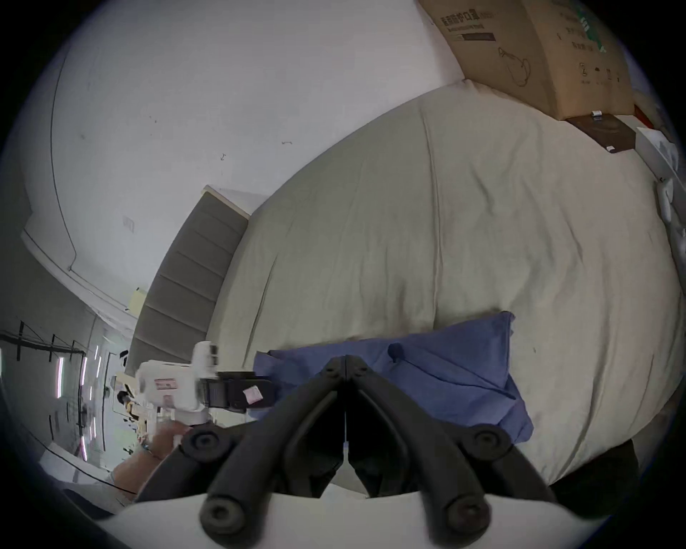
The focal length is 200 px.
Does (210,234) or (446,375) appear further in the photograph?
(210,234)

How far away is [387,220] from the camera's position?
1.275 ft

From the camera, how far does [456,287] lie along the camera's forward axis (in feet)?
0.806

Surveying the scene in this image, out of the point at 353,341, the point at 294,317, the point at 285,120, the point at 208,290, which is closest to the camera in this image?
the point at 353,341

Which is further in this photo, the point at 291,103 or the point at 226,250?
the point at 226,250

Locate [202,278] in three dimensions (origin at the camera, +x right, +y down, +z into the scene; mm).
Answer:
(-726, 21, 891)

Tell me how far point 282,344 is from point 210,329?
25.22 inches

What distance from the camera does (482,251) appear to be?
9.48 inches

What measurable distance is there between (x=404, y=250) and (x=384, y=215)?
0.354ft

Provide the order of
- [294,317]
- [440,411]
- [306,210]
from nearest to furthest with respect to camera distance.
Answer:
[440,411]
[294,317]
[306,210]

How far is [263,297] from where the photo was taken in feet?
1.867

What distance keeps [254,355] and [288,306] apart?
15.8cm

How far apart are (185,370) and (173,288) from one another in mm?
807

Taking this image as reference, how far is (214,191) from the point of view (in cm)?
108.3

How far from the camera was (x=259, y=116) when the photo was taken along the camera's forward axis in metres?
0.738

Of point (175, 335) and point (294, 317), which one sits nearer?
point (294, 317)

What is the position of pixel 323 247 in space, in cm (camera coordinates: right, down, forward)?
(-4.7, -6.6, 48.6)

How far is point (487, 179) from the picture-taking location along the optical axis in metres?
0.276

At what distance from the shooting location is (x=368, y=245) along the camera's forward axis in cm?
39.0

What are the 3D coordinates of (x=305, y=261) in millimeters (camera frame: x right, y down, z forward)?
(-96, -34, 509)

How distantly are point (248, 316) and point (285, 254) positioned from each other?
228mm

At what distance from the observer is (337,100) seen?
69.4 cm

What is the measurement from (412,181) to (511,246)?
0.258 metres
